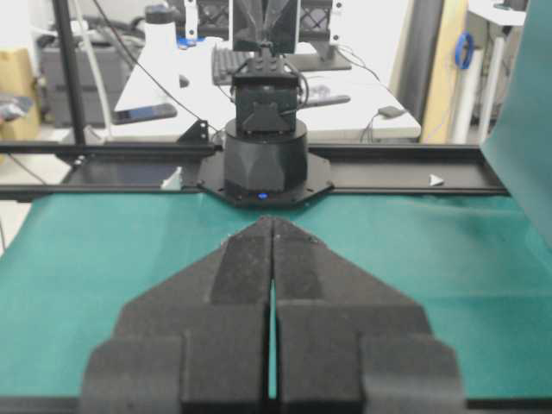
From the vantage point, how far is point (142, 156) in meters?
0.93

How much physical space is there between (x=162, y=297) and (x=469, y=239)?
0.68 meters

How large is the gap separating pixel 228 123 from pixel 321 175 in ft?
0.52

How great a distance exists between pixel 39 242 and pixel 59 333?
7.19 inches

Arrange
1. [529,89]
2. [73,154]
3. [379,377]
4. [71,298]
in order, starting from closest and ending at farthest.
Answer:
[379,377] → [71,298] → [529,89] → [73,154]

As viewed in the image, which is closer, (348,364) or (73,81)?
(348,364)

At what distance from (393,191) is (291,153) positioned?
17.3 centimetres

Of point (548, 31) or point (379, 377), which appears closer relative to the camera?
point (379, 377)

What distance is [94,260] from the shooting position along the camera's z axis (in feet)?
2.17

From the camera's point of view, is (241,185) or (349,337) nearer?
(349,337)

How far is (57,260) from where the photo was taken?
2.166 feet

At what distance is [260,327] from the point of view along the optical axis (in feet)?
0.31

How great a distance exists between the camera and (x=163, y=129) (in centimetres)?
110.3

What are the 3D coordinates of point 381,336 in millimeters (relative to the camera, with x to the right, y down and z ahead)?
(16, 18, 85)

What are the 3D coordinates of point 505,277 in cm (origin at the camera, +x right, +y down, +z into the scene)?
(27.1, 7.2, 65.1)

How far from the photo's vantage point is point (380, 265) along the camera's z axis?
668mm

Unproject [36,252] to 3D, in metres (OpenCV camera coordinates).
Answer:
(-0.284, 0.045, 0.674)

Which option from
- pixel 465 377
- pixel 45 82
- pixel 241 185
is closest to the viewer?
pixel 465 377

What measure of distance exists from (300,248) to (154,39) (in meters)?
1.19

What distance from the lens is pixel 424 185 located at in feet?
2.82

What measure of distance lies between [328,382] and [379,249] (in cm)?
63.1

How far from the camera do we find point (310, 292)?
0.333ft

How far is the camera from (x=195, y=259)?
0.67m
